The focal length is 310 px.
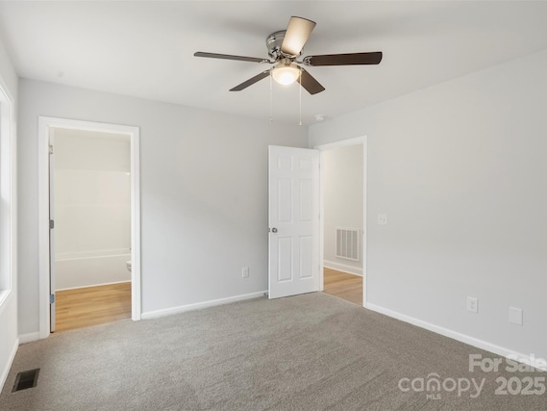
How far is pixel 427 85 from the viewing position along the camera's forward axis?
316 cm

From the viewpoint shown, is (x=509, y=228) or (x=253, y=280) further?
(x=253, y=280)

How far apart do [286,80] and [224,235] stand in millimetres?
2317

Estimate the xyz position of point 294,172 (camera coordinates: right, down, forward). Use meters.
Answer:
(0.29, -0.45, 4.37)

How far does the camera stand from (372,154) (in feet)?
12.5

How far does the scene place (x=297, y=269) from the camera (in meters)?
4.39

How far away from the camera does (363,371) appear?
242cm

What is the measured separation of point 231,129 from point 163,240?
5.32ft

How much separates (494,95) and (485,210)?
38.5 inches

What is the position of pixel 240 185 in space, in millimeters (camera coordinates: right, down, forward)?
(-433, -265, 4118)

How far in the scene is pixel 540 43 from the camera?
2.38 m

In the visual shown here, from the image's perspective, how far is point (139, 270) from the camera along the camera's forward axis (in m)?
3.38

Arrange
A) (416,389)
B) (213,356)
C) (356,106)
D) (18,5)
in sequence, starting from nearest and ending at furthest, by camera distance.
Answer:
(18,5)
(416,389)
(213,356)
(356,106)

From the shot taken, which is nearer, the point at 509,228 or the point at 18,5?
the point at 18,5

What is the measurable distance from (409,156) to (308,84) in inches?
64.1

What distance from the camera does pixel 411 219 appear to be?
341 cm

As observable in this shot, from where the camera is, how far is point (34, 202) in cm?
288

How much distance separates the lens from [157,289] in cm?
351

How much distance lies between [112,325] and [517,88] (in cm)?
431

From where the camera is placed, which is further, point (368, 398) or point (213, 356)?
point (213, 356)

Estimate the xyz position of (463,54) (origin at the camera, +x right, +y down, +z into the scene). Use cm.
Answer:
(148, -118, 252)

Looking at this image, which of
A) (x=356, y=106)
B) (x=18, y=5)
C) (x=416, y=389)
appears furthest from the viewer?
(x=356, y=106)

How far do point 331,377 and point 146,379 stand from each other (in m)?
1.35
